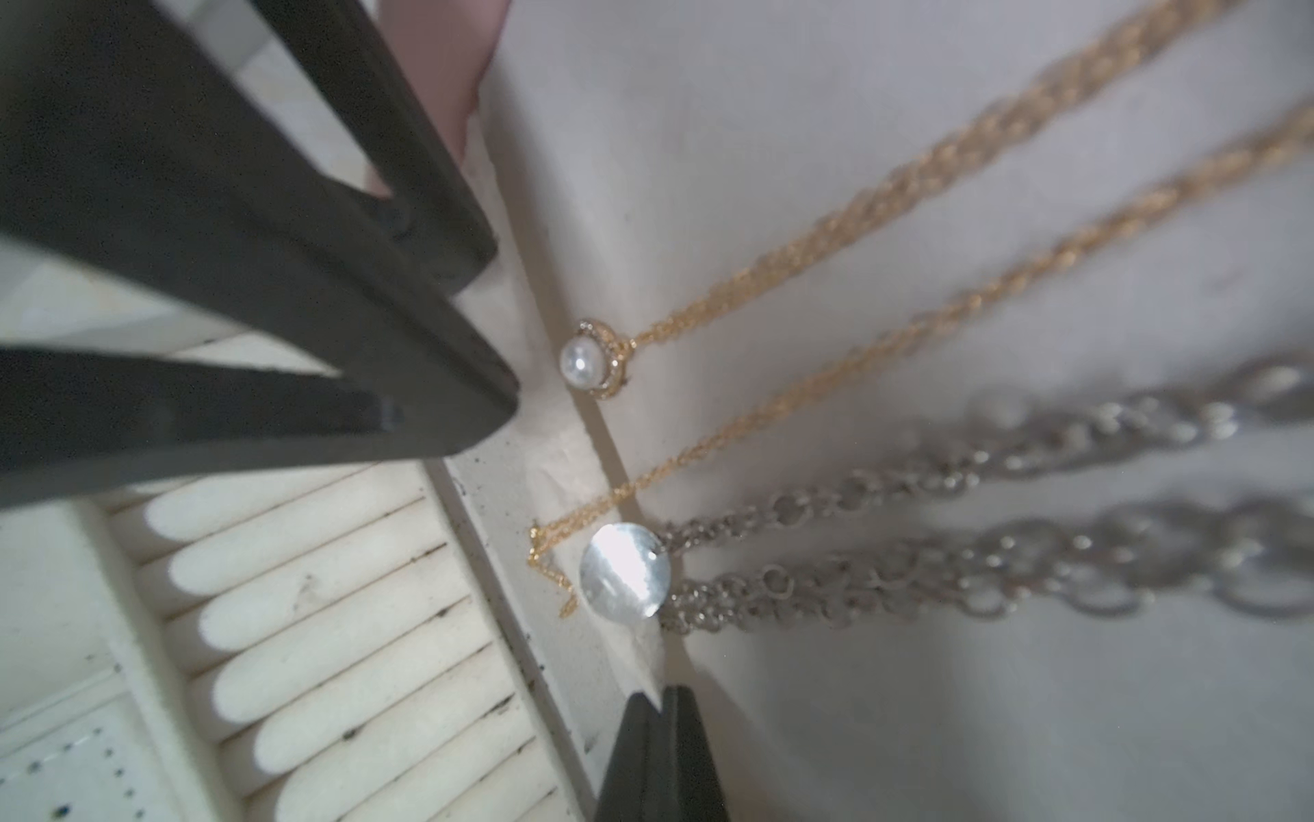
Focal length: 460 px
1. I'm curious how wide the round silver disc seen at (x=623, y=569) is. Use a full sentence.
The span of the round silver disc seen at (x=623, y=569) from edge to edge is 2 centimetres.
